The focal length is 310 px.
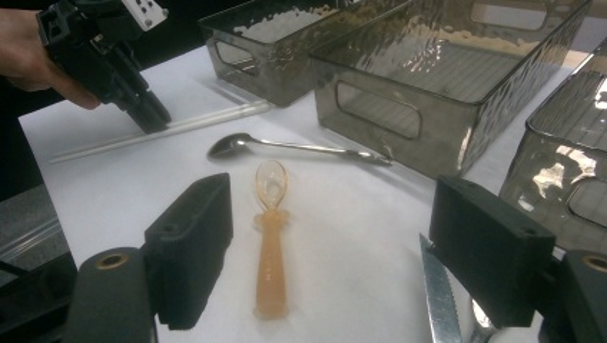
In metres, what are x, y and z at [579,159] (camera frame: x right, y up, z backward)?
(0.143, 0.007, -0.159)

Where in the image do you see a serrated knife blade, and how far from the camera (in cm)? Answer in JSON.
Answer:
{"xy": [438, 300], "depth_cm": 17.0}

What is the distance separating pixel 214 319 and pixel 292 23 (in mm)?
453

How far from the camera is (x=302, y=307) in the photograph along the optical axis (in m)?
0.192

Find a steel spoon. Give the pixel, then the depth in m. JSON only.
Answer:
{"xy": [287, 147], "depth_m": 0.309}

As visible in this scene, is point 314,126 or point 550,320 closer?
point 550,320

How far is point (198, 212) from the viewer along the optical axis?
0.250 feet

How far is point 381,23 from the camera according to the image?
33.3 cm

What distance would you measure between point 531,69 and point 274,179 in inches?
9.18

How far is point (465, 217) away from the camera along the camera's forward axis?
0.083 metres

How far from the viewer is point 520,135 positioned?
27.9 cm

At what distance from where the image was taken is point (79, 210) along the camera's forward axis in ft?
0.919

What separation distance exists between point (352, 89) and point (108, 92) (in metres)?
0.227

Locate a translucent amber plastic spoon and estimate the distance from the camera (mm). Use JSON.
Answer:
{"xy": [269, 236], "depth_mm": 224}

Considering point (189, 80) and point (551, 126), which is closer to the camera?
point (551, 126)

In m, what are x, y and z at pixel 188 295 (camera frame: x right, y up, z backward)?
(-0.026, -0.028, -0.070)

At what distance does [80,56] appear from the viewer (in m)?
0.266

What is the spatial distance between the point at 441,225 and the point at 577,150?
0.120 m

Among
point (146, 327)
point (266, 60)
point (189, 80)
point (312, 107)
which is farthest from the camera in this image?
point (189, 80)

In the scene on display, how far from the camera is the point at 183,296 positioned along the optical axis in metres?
0.070
